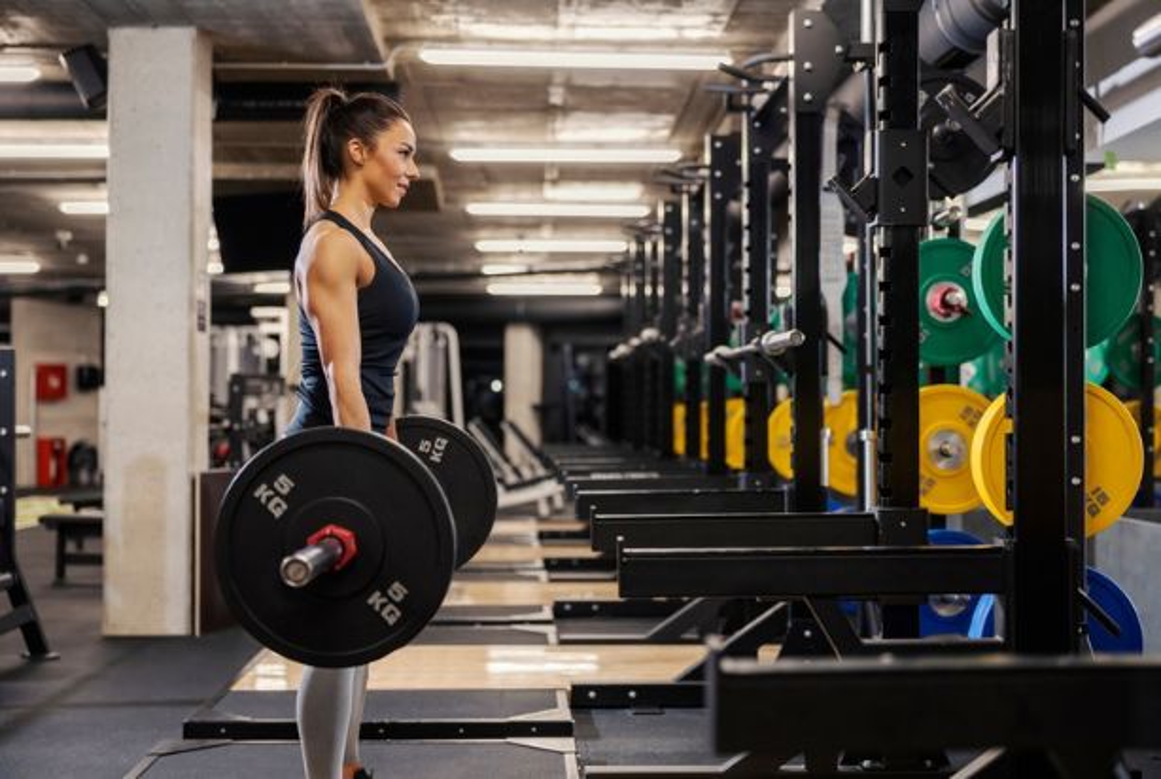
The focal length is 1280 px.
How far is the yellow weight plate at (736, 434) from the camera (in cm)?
639.1
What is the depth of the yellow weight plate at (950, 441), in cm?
340.2
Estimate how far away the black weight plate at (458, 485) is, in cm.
271.7
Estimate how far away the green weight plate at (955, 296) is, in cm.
351.8
